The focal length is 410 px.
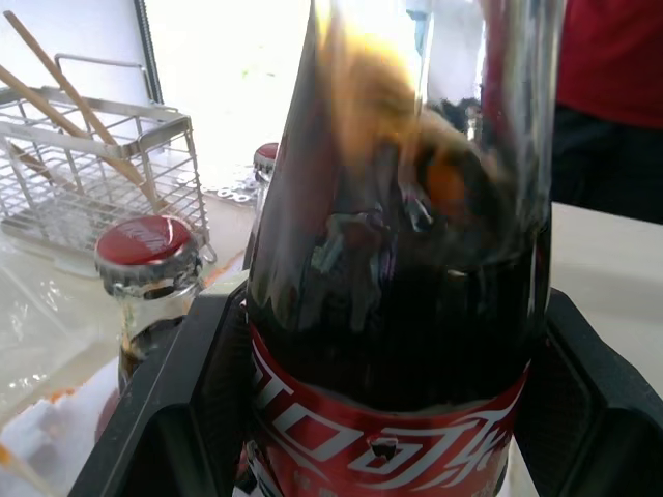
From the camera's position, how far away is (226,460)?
67 mm

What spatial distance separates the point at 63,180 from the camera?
1.186 feet

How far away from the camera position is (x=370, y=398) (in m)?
0.058

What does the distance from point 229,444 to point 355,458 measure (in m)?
0.021

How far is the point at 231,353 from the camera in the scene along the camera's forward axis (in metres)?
0.070

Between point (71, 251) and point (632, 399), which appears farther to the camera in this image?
point (71, 251)

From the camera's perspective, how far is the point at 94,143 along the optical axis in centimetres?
31.9

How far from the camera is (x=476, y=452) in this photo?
6.5 centimetres

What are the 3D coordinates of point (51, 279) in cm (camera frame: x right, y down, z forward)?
(-26.2, 2.7, 37.6)

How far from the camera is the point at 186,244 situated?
0.447 ft

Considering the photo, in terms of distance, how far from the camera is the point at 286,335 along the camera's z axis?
6.2cm

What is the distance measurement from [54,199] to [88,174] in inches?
2.33

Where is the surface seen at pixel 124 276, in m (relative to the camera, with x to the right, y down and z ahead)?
(-0.065, 0.008, 0.127)

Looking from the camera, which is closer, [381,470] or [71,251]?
[381,470]

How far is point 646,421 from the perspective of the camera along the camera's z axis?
2.19 inches

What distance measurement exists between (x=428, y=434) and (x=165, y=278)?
0.103 meters

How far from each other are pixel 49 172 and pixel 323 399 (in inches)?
15.90

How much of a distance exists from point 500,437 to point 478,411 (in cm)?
1.1

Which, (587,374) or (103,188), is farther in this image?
(103,188)

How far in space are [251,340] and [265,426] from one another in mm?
15

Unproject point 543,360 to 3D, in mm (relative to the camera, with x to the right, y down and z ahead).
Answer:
(36, 19, 69)
